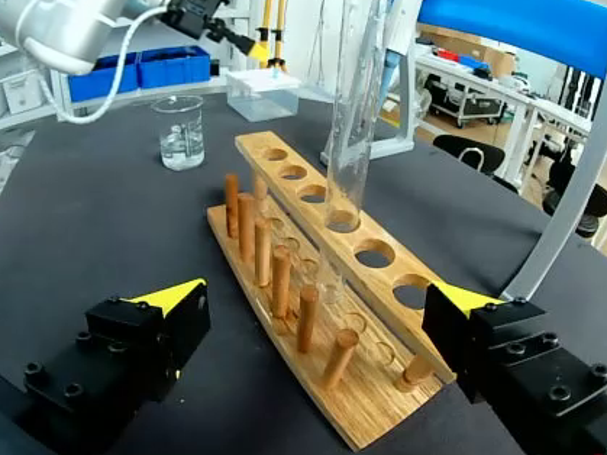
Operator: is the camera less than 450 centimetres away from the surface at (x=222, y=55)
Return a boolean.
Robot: true
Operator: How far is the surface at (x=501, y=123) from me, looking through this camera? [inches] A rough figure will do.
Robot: The camera is 130 inches from the surface at (x=501, y=123).
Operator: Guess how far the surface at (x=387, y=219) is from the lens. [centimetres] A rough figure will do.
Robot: Estimated at 32 centimetres.
